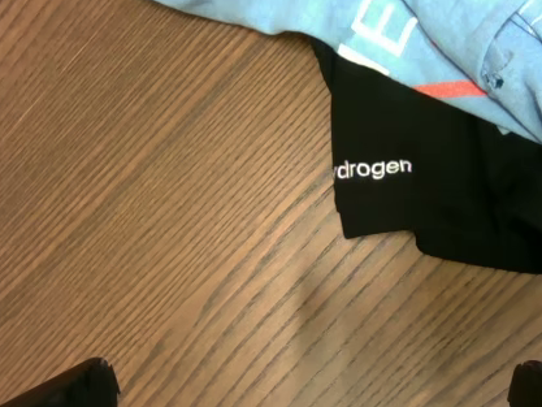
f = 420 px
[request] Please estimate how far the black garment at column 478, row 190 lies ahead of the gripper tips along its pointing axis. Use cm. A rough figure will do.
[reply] About 13 centimeters, forward only.
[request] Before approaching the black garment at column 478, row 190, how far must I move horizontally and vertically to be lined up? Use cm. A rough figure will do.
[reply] About 8 centimeters right and 0 centimeters up.
